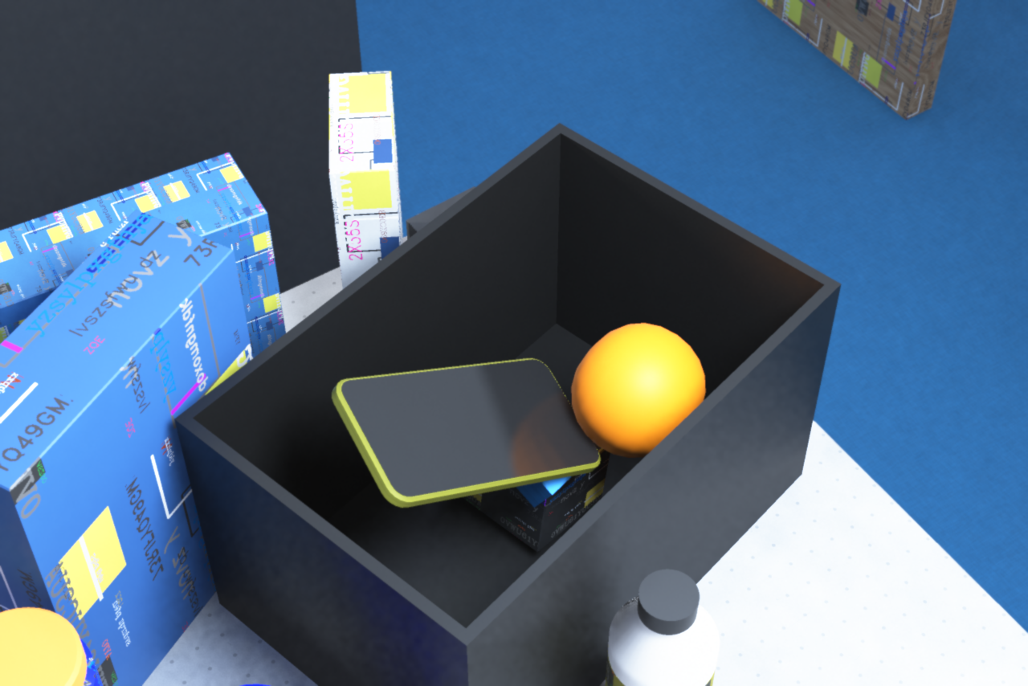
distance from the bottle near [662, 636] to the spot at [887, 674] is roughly 18.4 cm
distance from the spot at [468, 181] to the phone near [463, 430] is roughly 172.3 cm
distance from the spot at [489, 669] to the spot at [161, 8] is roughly 73.4 cm
